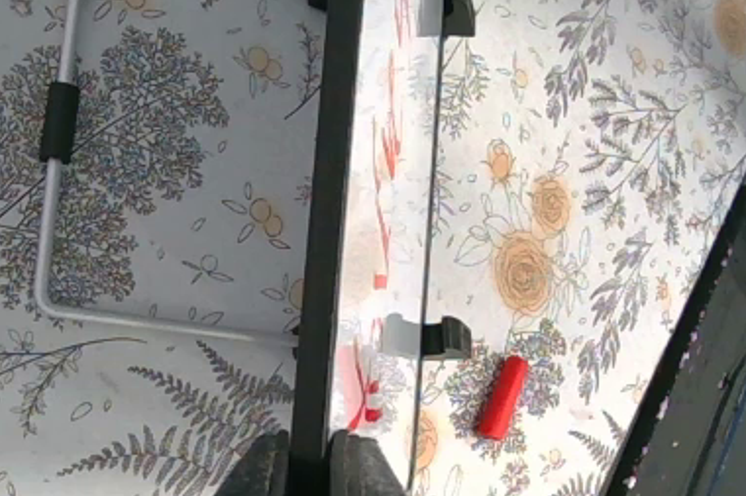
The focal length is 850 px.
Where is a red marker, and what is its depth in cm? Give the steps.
Pixel: (509, 381)
Edges: (488, 439), (518, 358)
Size in the image = sqrt((518 - 488)^2 + (439 - 358)^2) = 86 px
True size: about 4.1 cm
Depth = focal length * true size / size in the image = 850 * 4.1 / 86 = 40.5 cm
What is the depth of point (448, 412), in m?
0.380
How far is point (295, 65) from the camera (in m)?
0.344
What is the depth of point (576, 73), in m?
0.443
